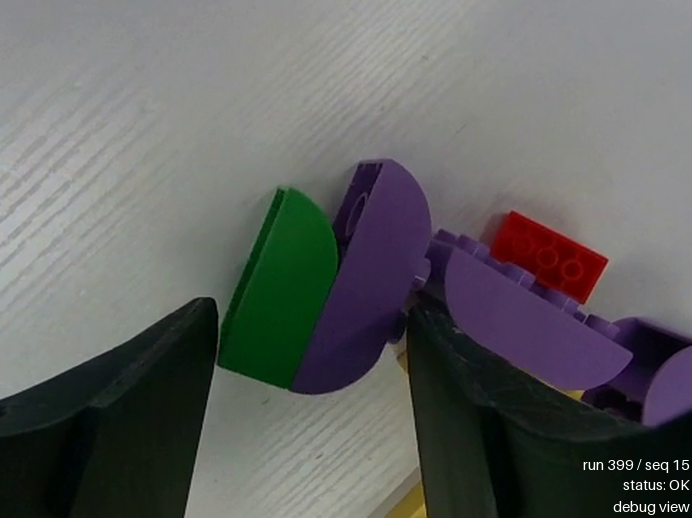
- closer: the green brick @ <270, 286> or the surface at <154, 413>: The surface at <154, 413>
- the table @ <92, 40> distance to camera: 14.5 centimeters
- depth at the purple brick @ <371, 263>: 13.9 centimeters
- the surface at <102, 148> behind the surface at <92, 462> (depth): 7.6 centimeters
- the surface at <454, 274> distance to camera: 14.5 centimeters
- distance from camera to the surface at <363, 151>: 16.4 centimeters
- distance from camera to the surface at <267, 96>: 15.7 centimeters
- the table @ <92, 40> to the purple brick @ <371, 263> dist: 9.5 centimeters
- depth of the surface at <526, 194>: 17.7 centimeters
